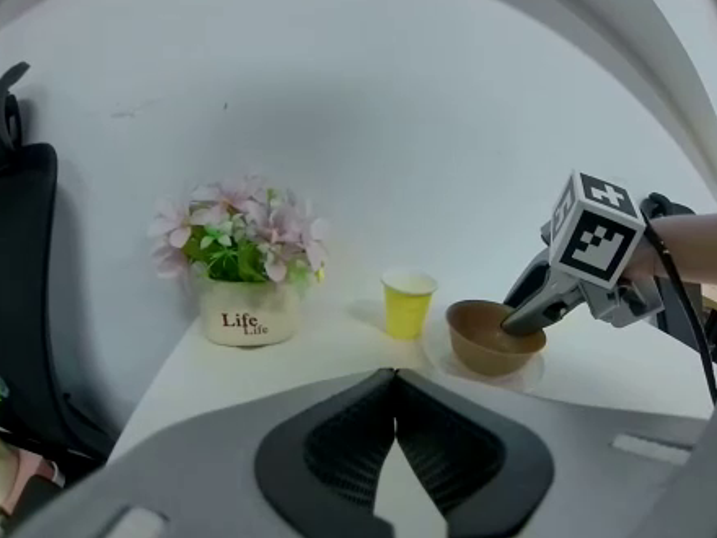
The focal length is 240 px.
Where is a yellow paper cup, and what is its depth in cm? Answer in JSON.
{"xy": [408, 304], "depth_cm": 29.3}
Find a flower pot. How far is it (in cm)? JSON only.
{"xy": [245, 277], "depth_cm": 23.4}
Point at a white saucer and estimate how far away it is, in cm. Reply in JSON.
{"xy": [540, 367], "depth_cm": 27.2}
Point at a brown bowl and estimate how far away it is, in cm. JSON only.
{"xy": [488, 333], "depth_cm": 29.5}
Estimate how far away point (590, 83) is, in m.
0.416
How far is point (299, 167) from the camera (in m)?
0.326
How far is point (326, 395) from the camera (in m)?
0.081
